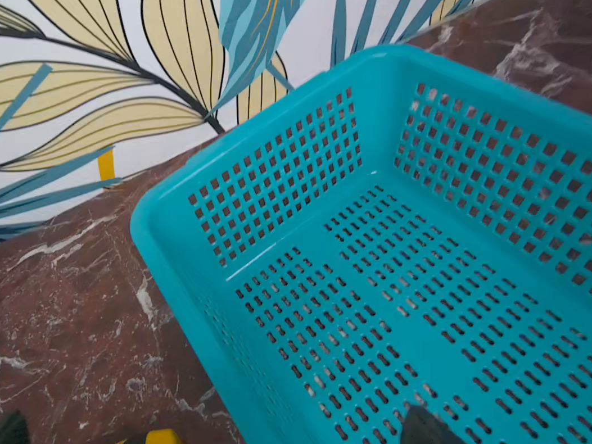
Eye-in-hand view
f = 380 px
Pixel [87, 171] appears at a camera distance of 40.9 cm.
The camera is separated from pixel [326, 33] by 48.5 cm.
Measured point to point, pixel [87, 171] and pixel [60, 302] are 15.3 cm apart.
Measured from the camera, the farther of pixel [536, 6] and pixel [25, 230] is pixel [536, 6].
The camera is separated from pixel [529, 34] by 50.3 cm.
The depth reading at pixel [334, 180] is 37.1 cm.
